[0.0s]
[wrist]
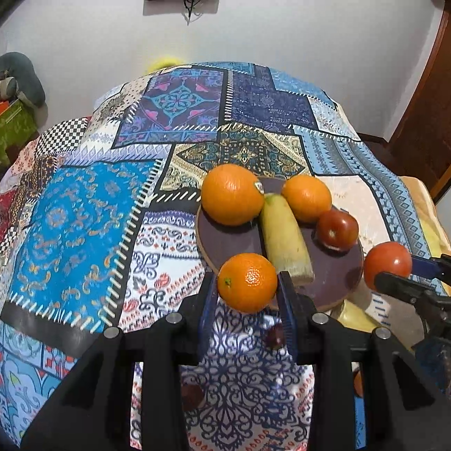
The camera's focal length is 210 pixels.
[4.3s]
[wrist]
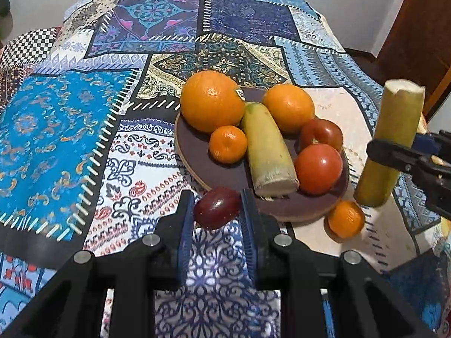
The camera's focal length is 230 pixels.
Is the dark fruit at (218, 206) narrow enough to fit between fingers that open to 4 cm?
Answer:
Yes.
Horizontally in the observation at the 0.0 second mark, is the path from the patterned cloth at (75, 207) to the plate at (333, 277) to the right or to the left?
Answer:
Right.
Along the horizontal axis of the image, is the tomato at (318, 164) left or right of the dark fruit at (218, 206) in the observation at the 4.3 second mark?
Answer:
Right.
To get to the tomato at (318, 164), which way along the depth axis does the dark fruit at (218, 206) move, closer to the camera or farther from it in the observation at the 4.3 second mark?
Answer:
Farther.
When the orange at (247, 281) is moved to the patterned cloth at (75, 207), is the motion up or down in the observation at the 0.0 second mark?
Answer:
Up.
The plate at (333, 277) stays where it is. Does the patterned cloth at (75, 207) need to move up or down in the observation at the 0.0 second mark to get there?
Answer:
Down.
